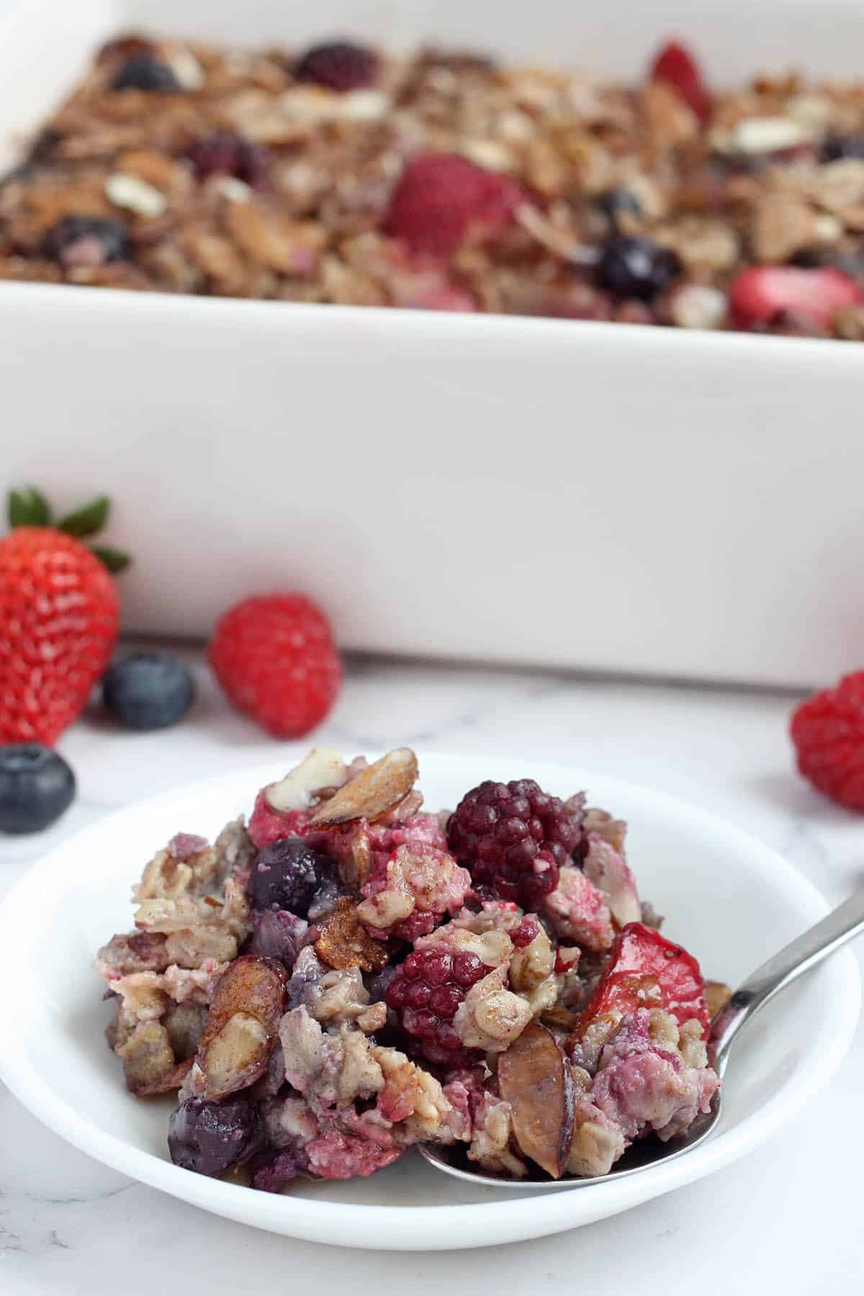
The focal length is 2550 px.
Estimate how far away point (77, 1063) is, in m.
0.347
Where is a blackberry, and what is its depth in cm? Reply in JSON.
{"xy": [513, 840], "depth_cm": 35.1}
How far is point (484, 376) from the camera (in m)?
0.445
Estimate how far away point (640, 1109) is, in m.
0.329
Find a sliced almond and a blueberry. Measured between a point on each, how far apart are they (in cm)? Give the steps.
Sliced almond: pixel (539, 1096), depth ≈ 32.6 cm
Blueberry: pixel (212, 1134), depth ≈ 32.7 cm
Gap across the image ≈ 4.2 cm
Depth gap = 32.7 - 32.6 = 0.1 cm
Total distance = √(gap across the image² + depth gap²) = √(4.2² + 0.1²) = 4.2 cm
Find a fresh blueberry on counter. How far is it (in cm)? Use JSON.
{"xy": [147, 691], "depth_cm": 46.3}
